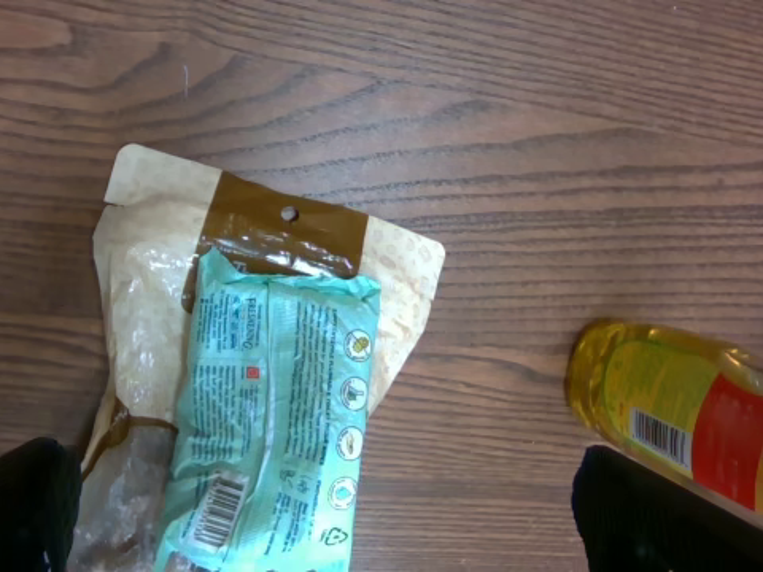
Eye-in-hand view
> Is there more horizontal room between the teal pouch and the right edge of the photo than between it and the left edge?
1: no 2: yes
2
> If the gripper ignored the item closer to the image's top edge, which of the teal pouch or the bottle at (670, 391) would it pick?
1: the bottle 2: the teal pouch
2
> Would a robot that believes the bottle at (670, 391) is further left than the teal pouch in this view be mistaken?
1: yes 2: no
1
